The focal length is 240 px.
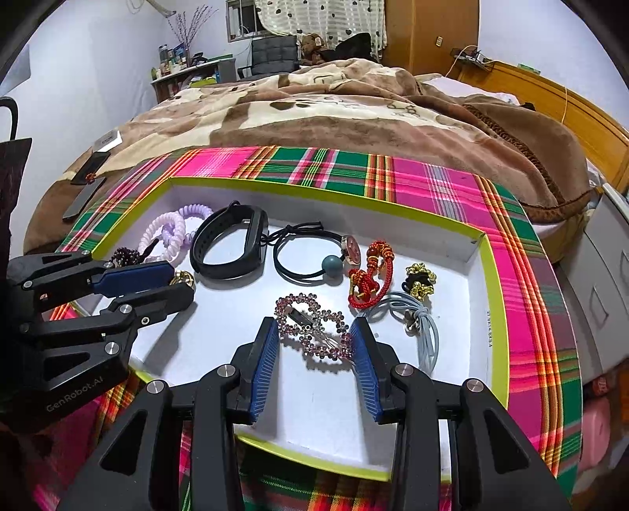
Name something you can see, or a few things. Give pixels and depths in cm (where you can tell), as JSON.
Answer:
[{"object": "grey elastic", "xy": [423, 326], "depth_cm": 12.1}, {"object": "gold-beaded tie", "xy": [421, 281]}, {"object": "red knotted cord", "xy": [372, 275]}, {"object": "brown blanket", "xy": [354, 102], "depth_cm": 67.9}, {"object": "pink heart-shaped rhinestone clip", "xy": [313, 328], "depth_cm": 12.6}]

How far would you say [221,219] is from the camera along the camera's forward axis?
0.580 feet

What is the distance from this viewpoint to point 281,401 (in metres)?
0.107

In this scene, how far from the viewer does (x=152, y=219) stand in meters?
0.191

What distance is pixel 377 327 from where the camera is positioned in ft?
0.429

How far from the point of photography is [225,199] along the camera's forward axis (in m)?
0.191

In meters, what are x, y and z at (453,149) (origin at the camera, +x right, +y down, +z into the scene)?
(0.316, -0.257, 0.433)

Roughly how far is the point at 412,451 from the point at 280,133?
558mm

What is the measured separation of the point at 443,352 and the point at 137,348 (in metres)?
0.192

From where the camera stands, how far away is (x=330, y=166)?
25.2cm

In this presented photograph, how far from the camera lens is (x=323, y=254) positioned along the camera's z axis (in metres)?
0.165

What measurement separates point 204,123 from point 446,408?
0.762 meters

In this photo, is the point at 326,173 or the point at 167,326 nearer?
the point at 167,326

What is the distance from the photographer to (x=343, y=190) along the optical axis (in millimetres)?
221

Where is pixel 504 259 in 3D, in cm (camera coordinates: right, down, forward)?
(16.7, -0.4, 16.3)

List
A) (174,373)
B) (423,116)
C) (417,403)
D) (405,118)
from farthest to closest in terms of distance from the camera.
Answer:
(423,116) > (405,118) > (174,373) > (417,403)

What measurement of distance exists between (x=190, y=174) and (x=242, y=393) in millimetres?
281

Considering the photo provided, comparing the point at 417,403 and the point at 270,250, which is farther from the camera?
the point at 270,250
